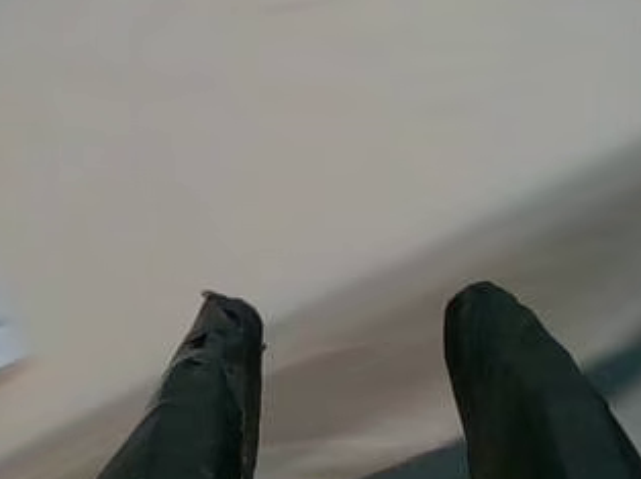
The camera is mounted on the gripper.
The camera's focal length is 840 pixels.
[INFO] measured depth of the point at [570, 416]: 77 millimetres
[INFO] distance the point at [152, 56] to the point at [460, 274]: 391 millimetres
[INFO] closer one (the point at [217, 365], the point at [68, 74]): the point at [217, 365]
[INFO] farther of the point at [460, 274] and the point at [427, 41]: the point at [427, 41]
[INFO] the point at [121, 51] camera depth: 833 millimetres
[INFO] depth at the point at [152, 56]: 825 millimetres
